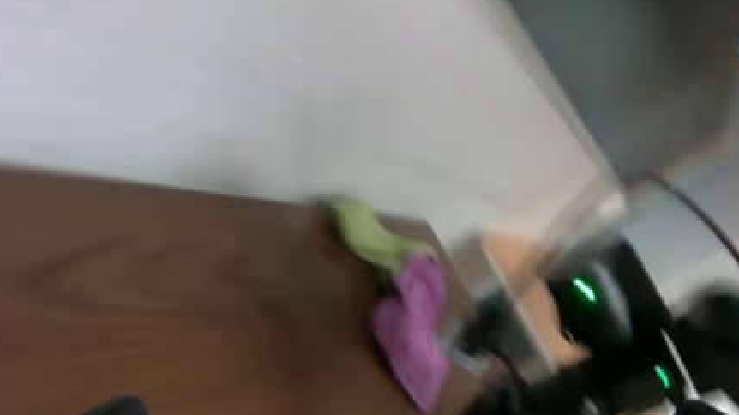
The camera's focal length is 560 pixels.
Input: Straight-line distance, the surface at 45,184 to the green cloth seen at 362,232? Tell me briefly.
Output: The distance is about 17.9 inches.
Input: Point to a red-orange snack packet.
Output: I can't find the red-orange snack packet in this picture.
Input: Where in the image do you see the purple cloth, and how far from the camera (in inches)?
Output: 415,331, 31.8 inches
